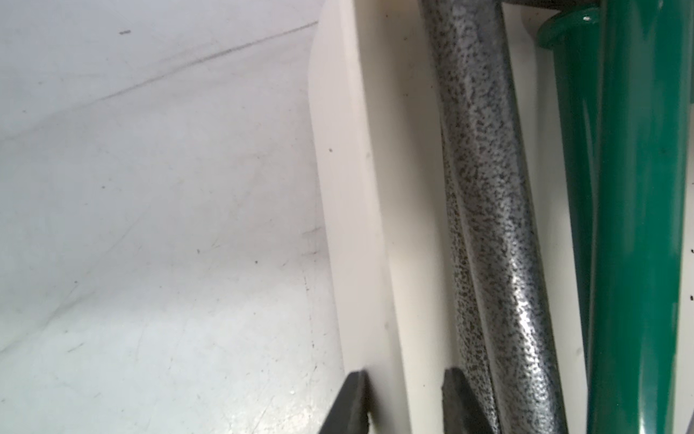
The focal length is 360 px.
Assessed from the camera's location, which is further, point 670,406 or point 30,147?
point 30,147

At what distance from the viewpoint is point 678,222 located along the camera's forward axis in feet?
0.285

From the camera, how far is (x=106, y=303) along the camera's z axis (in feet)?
0.418

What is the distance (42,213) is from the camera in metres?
0.120

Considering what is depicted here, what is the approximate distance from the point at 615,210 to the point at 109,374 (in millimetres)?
160

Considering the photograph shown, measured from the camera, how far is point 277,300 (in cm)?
14.2

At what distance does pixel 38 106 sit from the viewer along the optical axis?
11.6 cm

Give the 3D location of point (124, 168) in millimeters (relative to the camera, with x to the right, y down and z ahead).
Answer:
(-69, -15, 123)

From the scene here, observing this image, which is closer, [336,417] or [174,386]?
[336,417]

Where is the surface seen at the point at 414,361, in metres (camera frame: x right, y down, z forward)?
(0.029, 0.055, 0.154)

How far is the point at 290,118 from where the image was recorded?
134 mm

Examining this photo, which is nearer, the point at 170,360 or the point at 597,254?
the point at 597,254

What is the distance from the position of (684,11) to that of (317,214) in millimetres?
124

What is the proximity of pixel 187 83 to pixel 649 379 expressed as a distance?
16.1cm

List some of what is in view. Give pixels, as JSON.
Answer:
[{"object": "storage box", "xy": [350, 134]}]

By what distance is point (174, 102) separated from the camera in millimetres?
124

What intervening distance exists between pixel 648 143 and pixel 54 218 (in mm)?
171

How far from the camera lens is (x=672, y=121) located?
0.083 meters
